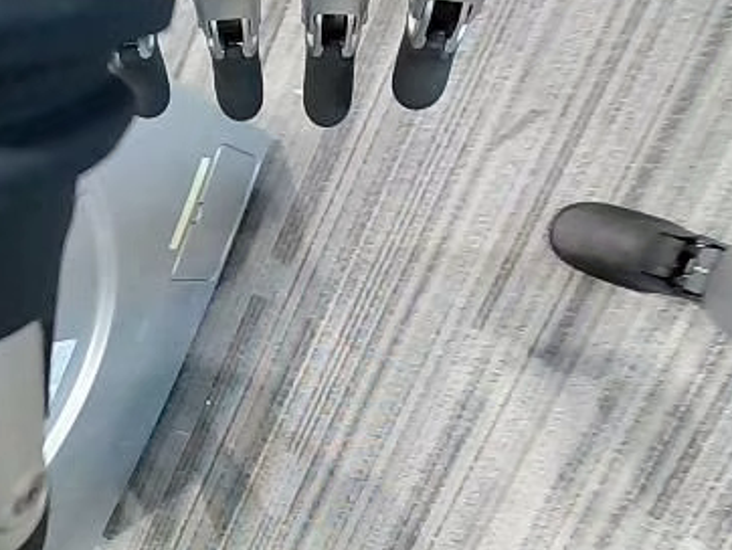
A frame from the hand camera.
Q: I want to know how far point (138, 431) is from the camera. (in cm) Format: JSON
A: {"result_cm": 61.5}
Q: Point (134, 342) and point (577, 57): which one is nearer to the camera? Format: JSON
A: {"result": "point (134, 342)"}
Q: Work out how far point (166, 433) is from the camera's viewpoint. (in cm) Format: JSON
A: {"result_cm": 70.2}
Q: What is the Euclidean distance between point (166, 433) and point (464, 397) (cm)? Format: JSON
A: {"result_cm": 33.2}
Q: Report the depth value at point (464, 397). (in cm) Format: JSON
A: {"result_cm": 62.4}
